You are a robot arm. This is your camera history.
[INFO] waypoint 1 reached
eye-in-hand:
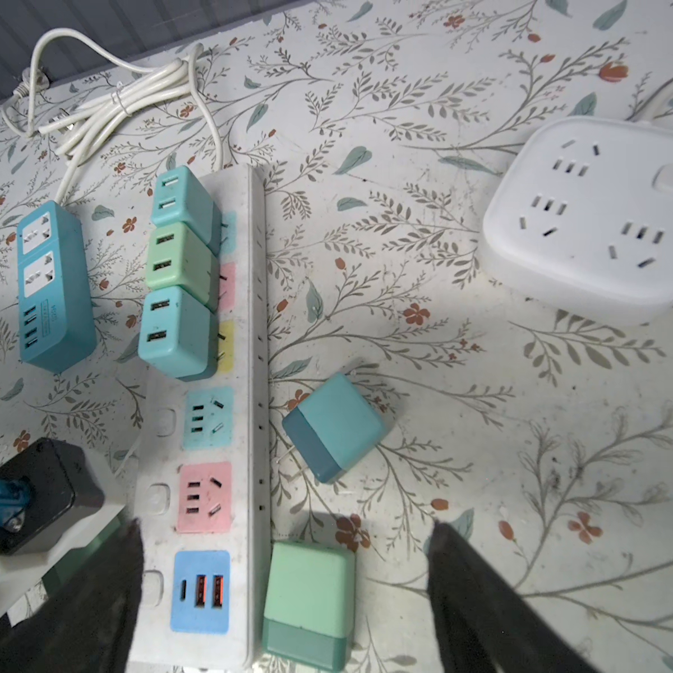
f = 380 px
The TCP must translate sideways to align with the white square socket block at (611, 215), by 7 in to the right.
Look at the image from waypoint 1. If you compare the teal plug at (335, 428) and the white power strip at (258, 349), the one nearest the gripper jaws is the teal plug.
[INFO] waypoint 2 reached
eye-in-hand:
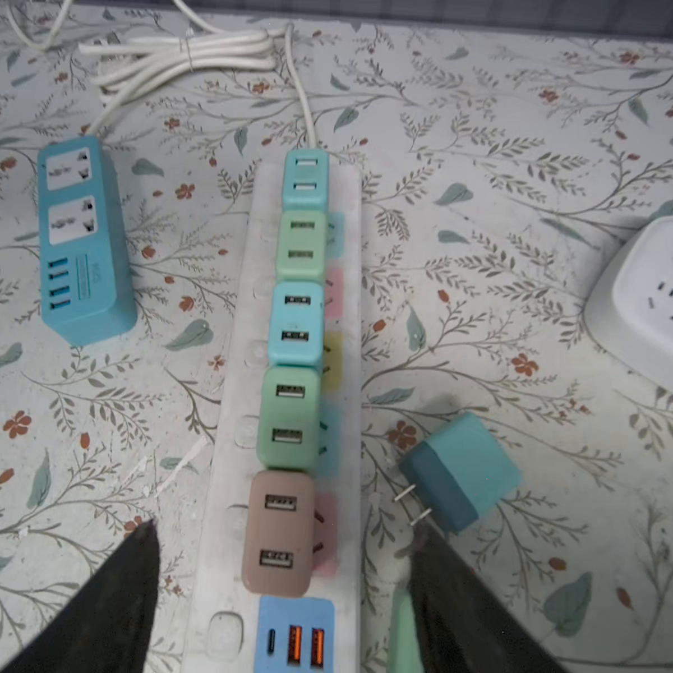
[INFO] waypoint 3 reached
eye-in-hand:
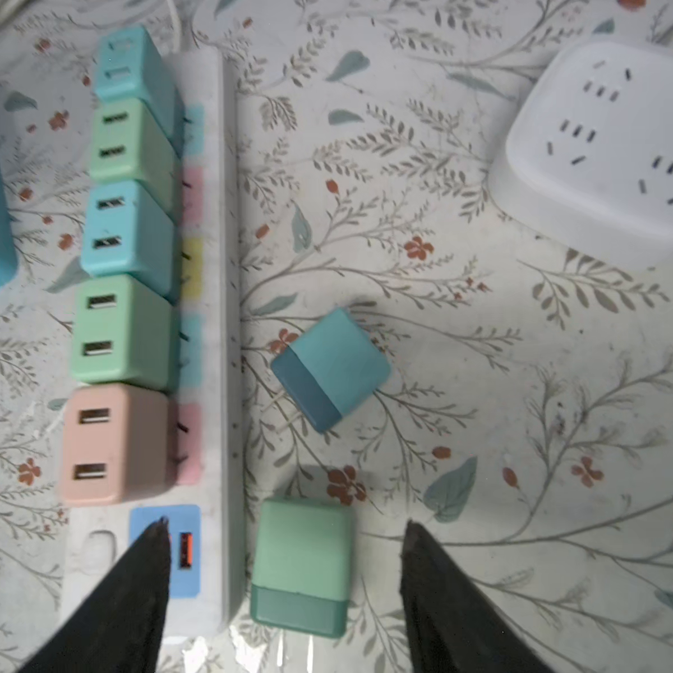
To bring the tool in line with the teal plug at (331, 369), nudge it right.
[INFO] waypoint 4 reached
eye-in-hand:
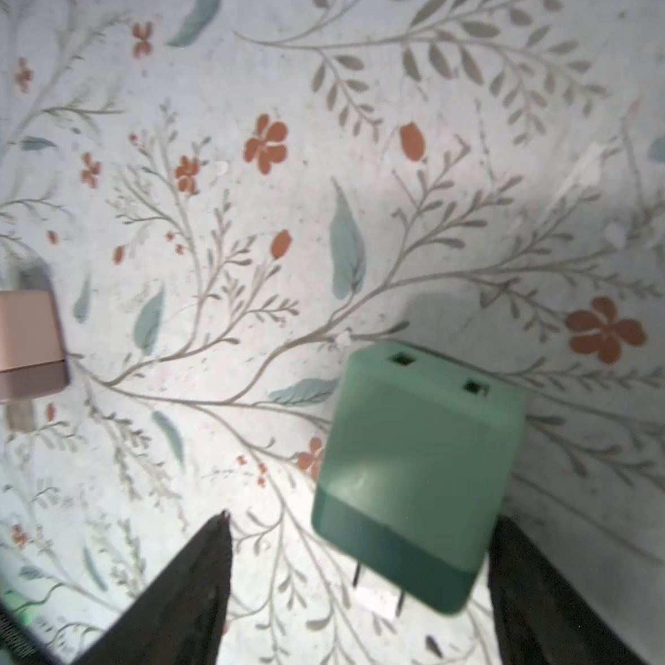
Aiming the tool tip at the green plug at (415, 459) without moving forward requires 0 in to the right and 1 in up.
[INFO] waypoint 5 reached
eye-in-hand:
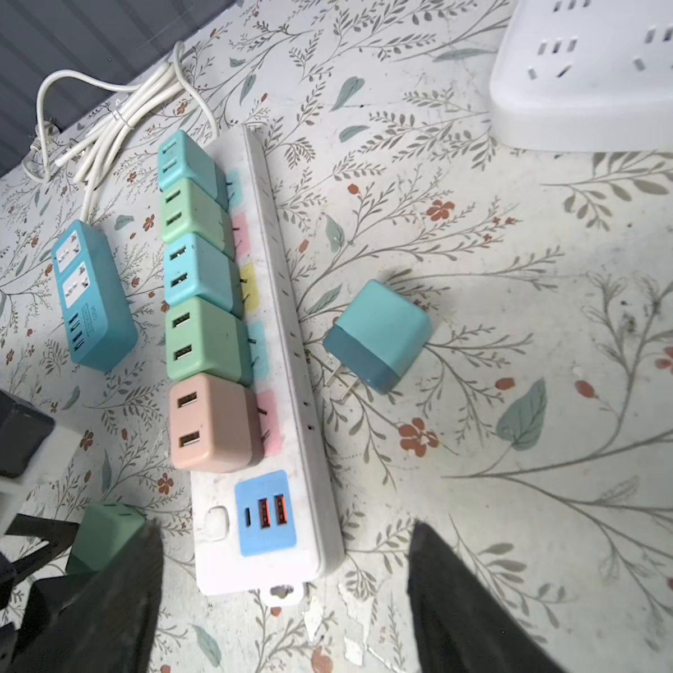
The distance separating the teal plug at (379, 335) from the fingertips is 5 in.
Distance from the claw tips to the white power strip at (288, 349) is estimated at 5 in.
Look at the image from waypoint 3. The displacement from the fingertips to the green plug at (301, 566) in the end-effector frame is 0 in to the right, 3 in down and 1 in forward.
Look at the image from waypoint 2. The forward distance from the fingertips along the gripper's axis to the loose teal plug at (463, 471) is 3 in.
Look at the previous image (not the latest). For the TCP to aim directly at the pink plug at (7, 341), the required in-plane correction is 6 in to the left and 0 in up.
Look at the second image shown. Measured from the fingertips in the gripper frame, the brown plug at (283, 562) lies 0 in to the right, 2 in down and 1 in forward.
